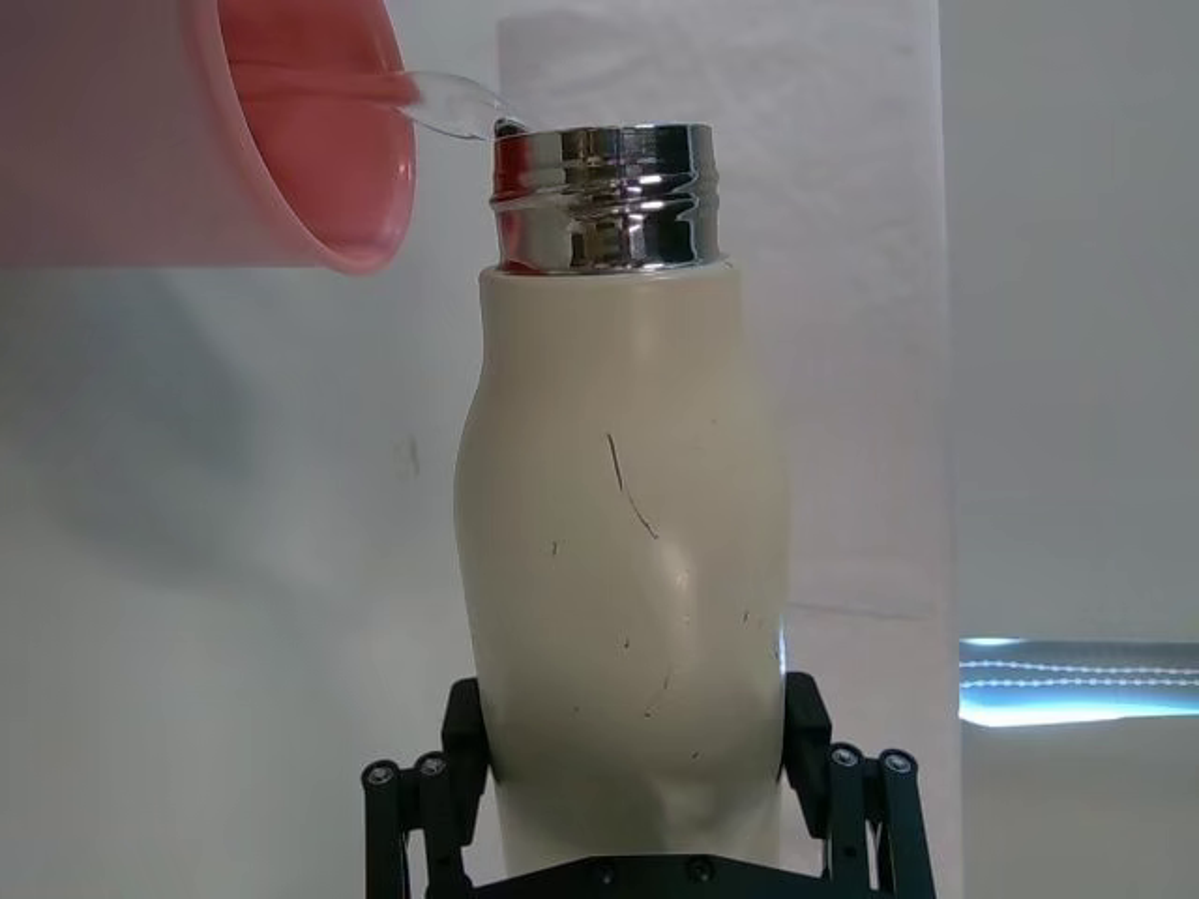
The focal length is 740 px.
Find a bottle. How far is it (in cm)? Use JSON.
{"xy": [622, 515], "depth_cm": 12.5}
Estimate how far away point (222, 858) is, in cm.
21.3
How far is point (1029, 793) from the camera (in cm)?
74.5
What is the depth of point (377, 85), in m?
0.160
